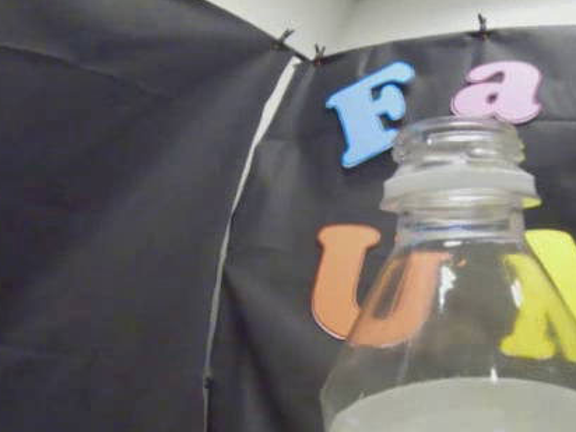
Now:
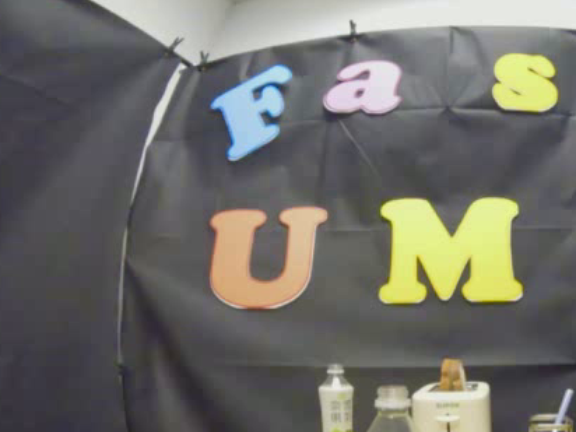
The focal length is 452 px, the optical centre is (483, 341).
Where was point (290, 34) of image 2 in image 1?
[415, 29]
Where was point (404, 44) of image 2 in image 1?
[543, 43]
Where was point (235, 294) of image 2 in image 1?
[338, 323]
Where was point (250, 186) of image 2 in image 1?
[366, 199]
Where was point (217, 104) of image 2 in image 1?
[332, 102]
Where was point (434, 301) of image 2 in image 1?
[564, 359]
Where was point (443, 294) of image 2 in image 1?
out of view
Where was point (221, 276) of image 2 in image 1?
[324, 300]
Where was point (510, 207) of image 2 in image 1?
out of view
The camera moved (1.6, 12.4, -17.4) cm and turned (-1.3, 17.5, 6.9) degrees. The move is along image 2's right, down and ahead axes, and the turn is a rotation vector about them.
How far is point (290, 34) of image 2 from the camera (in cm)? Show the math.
Same point in image 1: (415, 29)
Lens distortion: too large to triangulate
Depth by eye ~ 109.3 cm
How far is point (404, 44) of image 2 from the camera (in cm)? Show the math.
Same point in image 1: (543, 43)
Lens distortion: too large to triangulate
Depth by eye ~ 104.9 cm
